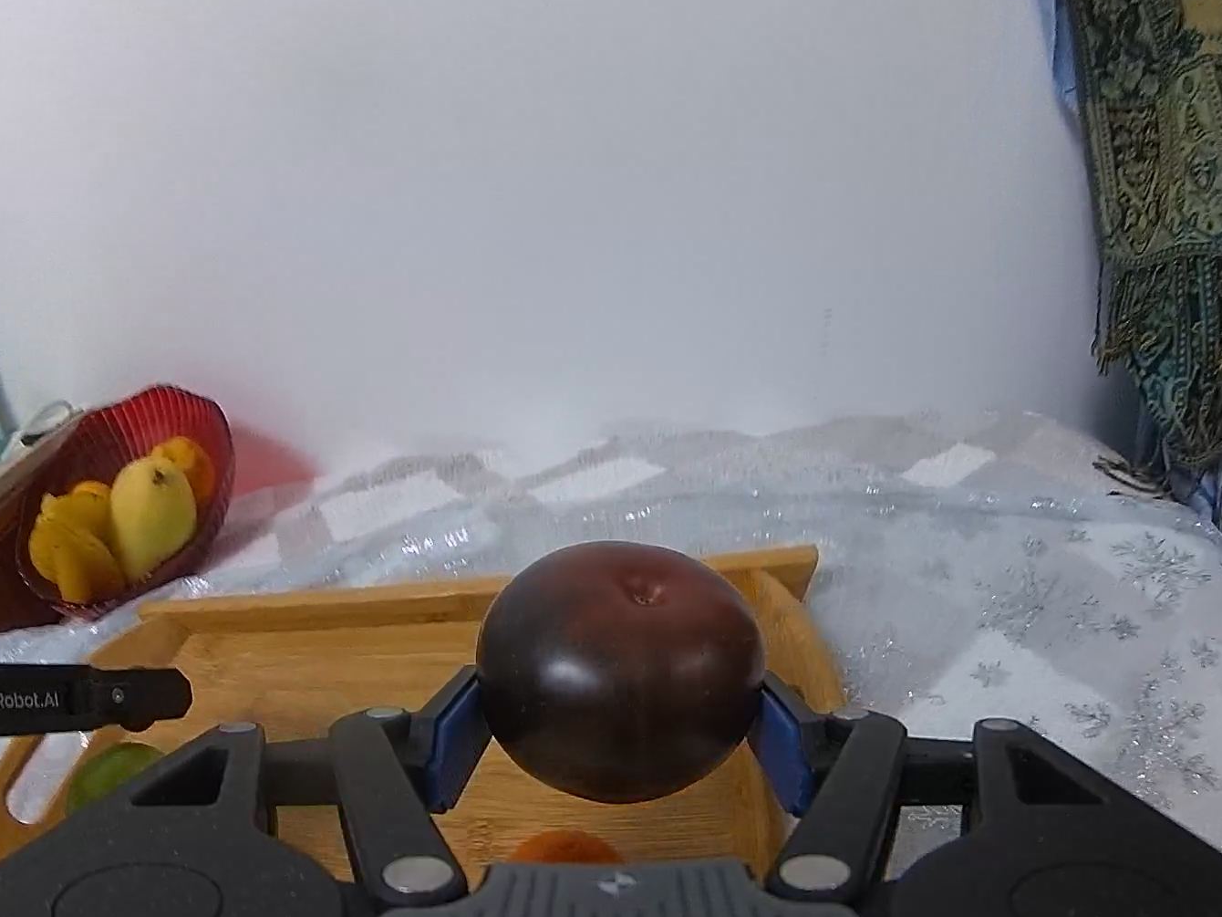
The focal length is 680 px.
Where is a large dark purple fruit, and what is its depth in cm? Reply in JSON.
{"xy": [619, 660], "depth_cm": 11.4}
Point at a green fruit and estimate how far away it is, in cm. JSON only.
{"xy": [118, 763], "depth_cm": 18.2}
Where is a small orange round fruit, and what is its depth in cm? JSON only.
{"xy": [554, 845], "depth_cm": 16.6}
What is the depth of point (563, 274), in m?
0.49
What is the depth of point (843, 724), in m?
0.10
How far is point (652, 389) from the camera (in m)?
0.53
